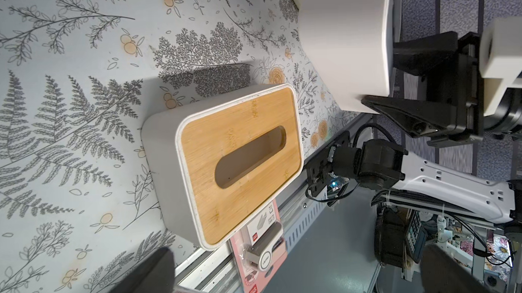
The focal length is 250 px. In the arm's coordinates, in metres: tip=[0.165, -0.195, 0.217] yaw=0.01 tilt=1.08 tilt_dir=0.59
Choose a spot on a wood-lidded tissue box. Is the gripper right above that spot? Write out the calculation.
Wood-lidded tissue box: pixel (223, 147)
Going straight down, the gripper lands at: (86, 187)
Gap right in the image ≈ 0.087 m
Gap up in the image ≈ 0.026 m
Image right, in the arm's axes = (cos(yaw), sin(yaw)) = (cos(0.01), sin(0.01)) = (1.000, 0.010)
Image up, in the arm's axes = (-sin(yaw), cos(yaw)) = (-0.010, 1.000)
Move = gap right × image right + gap up × image up = 0.087 × (1.000, 0.010) + 0.026 × (-0.010, 1.000) = (0.087, 0.027) m
Target = tip + move = (0.165, -0.195) + (0.087, 0.027) = (0.252, -0.168) m
Distance to move = √(0.087² + 0.027²) = 0.091 m
Lined up (within 0.02 m)? 0.091 ≥ 0.02, so no
